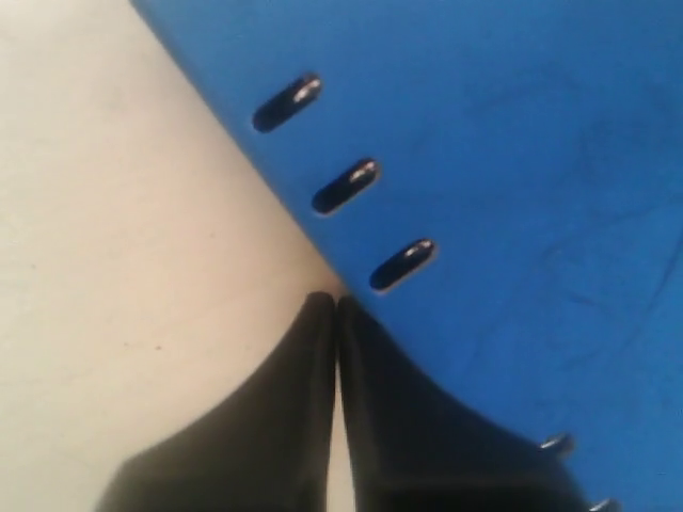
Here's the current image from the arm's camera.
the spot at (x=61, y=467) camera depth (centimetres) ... 13
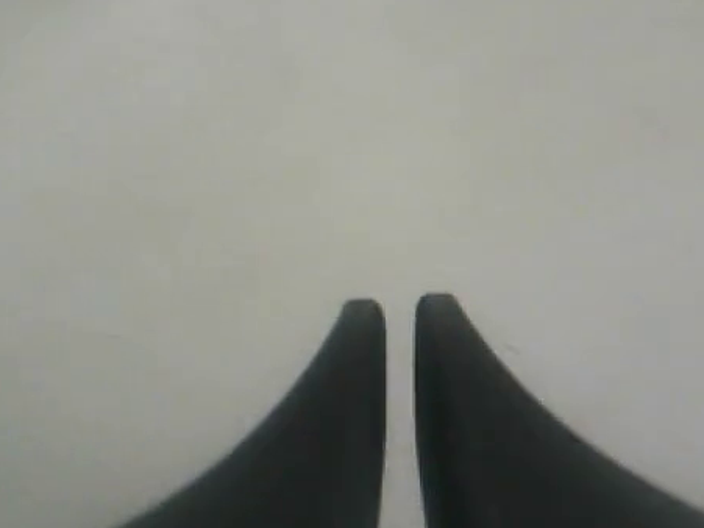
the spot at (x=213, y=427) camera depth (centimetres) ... 36
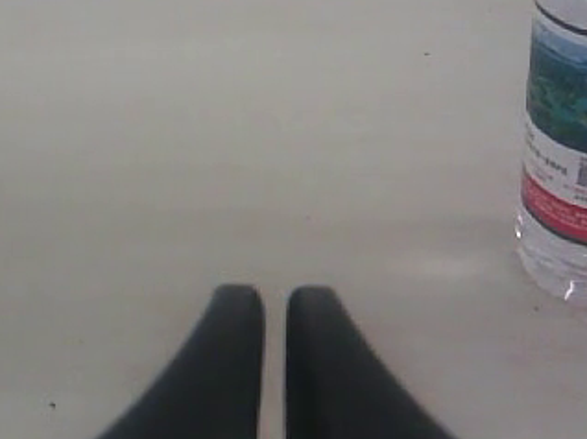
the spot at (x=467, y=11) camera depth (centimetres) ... 60
